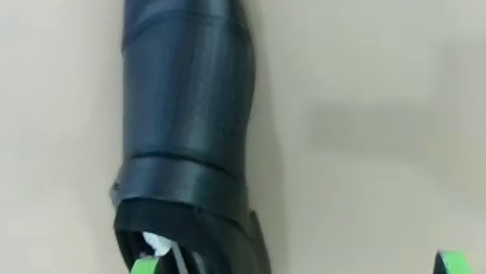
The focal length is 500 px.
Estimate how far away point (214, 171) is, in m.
0.257
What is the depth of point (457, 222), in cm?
30.5
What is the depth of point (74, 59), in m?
0.335
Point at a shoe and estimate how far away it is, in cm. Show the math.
Position in the image: (188, 45)
Endpoints: (124, 146), (245, 137)
Size in the image = √((245 - 124)² + (146 - 137)²) = 121 px
Real size ≈ 6.8 cm
Depth = focal length × real size / size in the image = 500 × 6.8 / 121 = 28.1 cm
